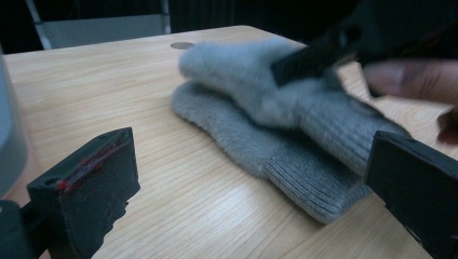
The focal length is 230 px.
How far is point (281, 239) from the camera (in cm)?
15.4
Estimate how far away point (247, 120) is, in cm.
21.7
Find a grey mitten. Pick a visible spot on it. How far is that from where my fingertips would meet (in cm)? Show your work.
Where the fingertips would meet: pixel (250, 143), depth ~ 11.2 cm
Grey mitten: pixel (277, 153), depth ~ 18.8 cm
Forward = object depth - fingertip depth = 18.8 - 11.2 = 7.6 cm
Right of the fingertips ~ 2.9 cm
Down from the fingertips ~ 1.3 cm
Total distance = sqrt(forward**2 + right**2 + down**2) = sqrt(7.6**2 + 2.9**2 + 1.3**2) = 8.2 cm
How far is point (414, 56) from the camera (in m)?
0.14
